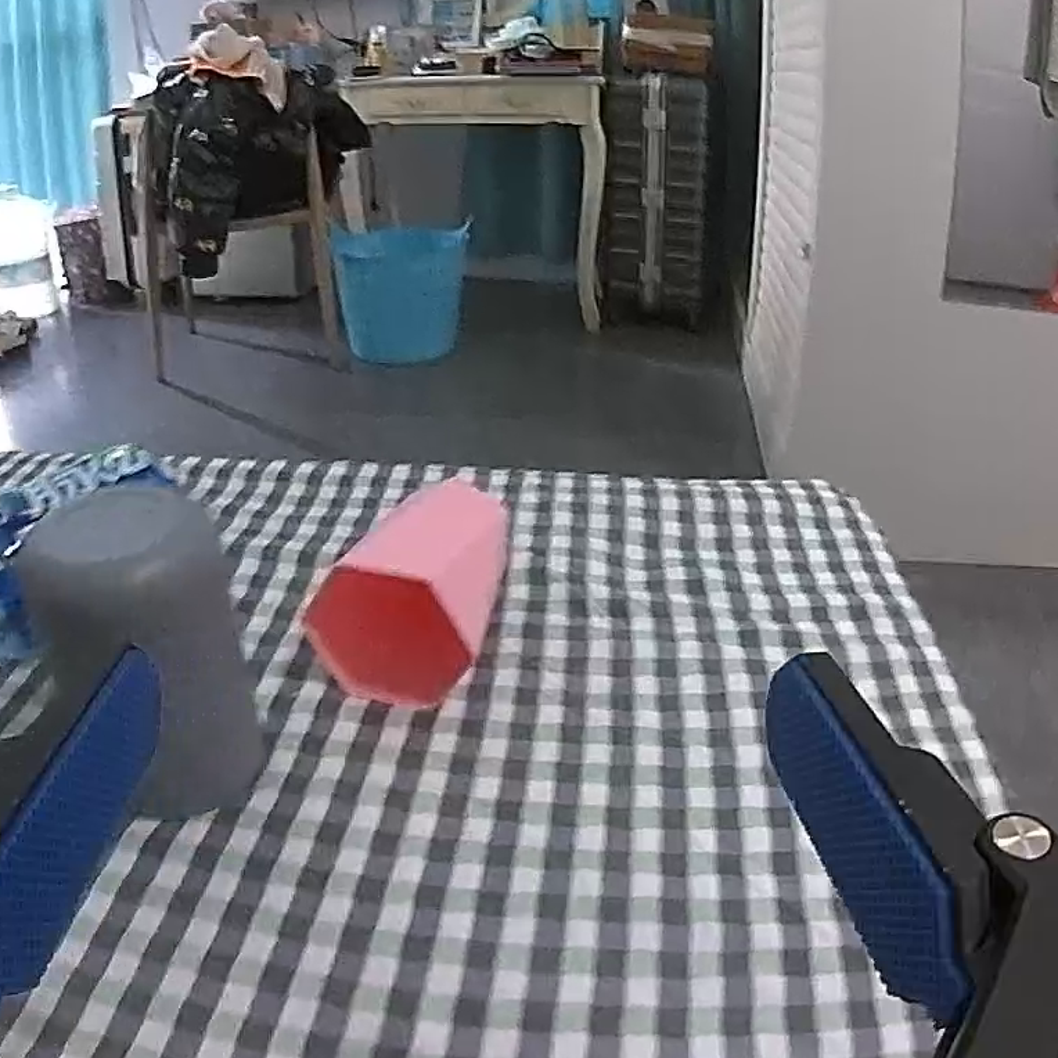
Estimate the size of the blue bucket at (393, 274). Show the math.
True size ~ 34.6 cm
Opposite edges: (400, 227), (402, 363)
Size in the image = sqrt((402 - 400)**2 + (363 - 227)**2) = 136 px
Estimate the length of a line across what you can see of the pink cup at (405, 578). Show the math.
True size ~ 5.9 cm
Opposite edges: (365, 538), (478, 650)
Size in the image = sqrt((478 - 365)**2 + (650 - 538)**2) = 159 px
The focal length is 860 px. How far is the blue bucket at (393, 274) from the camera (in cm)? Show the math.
Distance from the camera = focal length * true size / size in the image = 860 * 34.6 / 136 = 218.8 cm
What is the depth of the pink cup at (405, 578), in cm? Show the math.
Distance from the camera = focal length * true size / size in the image = 860 * 5.9 / 159 = 31.9 cm
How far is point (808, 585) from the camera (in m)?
0.387
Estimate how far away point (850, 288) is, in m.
1.120
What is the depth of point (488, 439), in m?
1.769
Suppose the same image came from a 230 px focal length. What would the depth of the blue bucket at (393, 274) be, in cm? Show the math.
Distance from the camera = focal length * true size / size in the image = 230 * 34.6 / 136 = 58.5 cm
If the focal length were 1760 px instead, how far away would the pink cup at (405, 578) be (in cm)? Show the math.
Distance from the camera = focal length * true size / size in the image = 1760 * 5.9 / 159 = 65.3 cm
